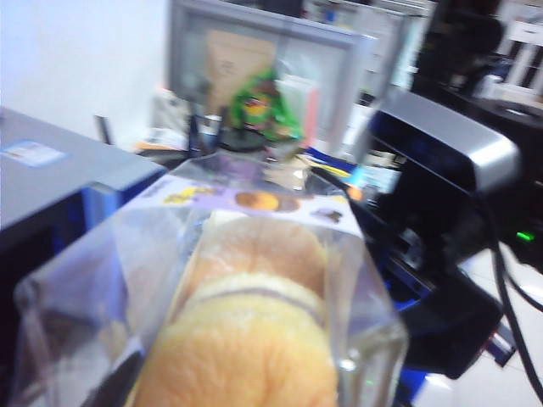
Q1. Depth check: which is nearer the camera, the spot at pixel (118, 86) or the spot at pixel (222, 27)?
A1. The spot at pixel (118, 86), I think.

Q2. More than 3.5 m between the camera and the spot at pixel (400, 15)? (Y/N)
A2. N

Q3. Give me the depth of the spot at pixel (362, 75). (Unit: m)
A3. 1.147 m from the camera.

